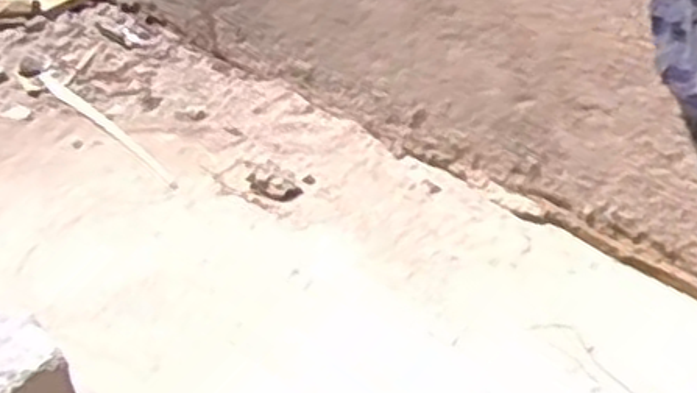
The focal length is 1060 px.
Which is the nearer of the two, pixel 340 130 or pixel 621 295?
pixel 621 295

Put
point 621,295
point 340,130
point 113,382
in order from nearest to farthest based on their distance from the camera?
point 113,382
point 621,295
point 340,130

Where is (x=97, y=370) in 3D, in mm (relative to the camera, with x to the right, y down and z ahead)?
(-197, 137, 826)

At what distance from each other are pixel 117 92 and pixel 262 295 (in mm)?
433

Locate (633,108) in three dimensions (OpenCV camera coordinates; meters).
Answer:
(0.243, -0.075, 0.923)

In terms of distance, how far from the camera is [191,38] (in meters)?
1.369

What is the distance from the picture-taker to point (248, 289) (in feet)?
3.075

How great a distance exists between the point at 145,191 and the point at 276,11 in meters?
0.289

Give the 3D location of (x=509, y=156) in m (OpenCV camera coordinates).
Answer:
(0.154, -0.038, 1.033)

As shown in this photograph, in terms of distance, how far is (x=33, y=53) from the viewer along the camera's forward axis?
132.6 cm

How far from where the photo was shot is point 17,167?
43.60 inches

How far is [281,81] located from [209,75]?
0.096 meters

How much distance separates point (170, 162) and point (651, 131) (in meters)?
0.489

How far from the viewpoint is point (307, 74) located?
121.2cm

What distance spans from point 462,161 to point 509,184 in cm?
5.8

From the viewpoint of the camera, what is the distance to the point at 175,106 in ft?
3.996

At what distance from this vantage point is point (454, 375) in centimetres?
85.1

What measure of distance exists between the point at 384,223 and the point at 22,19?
0.646 metres

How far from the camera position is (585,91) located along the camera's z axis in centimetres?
94.5

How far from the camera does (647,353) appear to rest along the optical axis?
2.858 ft

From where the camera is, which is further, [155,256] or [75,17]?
[75,17]

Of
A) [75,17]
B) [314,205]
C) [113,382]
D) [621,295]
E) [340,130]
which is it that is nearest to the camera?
[113,382]

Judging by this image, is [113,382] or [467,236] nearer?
[113,382]
